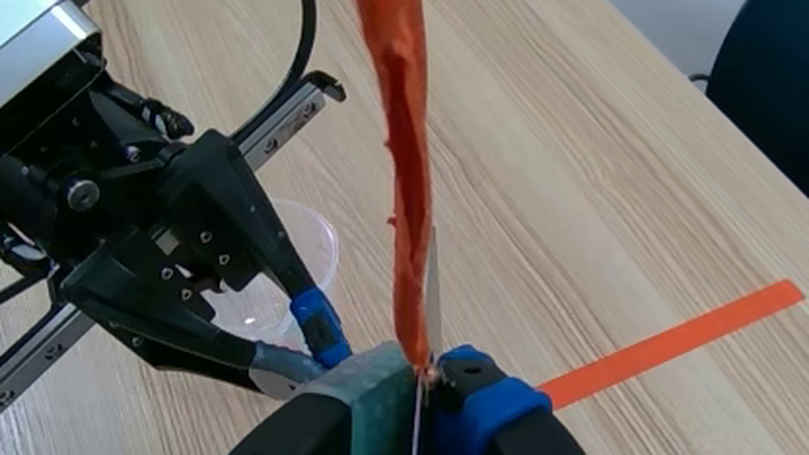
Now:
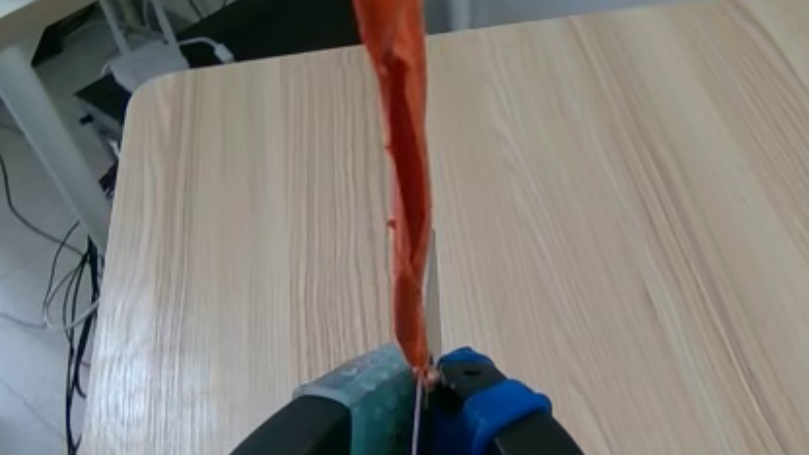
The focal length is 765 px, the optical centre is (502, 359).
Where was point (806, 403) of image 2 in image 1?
[465, 121]
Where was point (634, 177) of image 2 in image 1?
[327, 3]
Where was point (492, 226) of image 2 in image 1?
[220, 51]
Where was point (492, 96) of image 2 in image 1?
out of view
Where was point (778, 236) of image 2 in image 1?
[439, 24]
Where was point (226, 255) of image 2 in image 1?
hidden
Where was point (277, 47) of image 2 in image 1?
out of view
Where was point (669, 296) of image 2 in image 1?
[363, 74]
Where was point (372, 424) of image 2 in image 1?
on the gripper
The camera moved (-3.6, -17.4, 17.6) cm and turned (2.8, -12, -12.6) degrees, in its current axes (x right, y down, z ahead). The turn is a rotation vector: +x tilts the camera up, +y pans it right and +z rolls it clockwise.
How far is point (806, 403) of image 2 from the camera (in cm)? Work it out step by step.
Same point in image 1: (465, 121)
Lens distortion: small
Without the rotation = (465, 121) rotated by (-2.8, 12, 12.6) degrees = (674, 173)
Shift in y = 173 - 403 = -230 px
Pixels from centre = 173 - 359 = -186 px
Depth = (focal length × move down - pixels from centre × move ahead) / shift = (765 × (-17.4) - (-186) × 17.6) / (-230) = (-13311 - (-3273.6)) / (-230) = -10037.4 / (-230) = 43.6 cm
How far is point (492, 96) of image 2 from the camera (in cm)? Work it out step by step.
Same point in image 1: out of view, so can't triangulate
Estimated depth ≈ 60.9 cm
